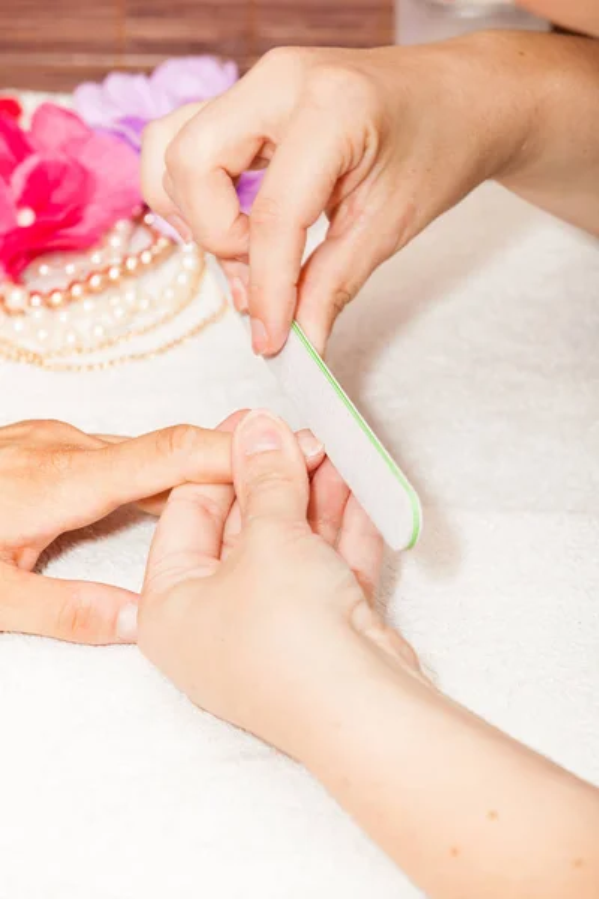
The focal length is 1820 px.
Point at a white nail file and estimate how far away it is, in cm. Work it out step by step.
Position in the image: (349, 442)
Opposite edges: (286, 343), (415, 541)
Size in pixels = √((415 - 286)² + (541 - 343)²) = 236 px
Real size ≈ 8.5 cm
Depth = focal length · real size / size in pixels = 1820 · 8.5 / 236 = 65.6 cm
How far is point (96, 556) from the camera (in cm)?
74.1
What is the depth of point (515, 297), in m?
0.893
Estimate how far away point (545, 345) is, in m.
0.860
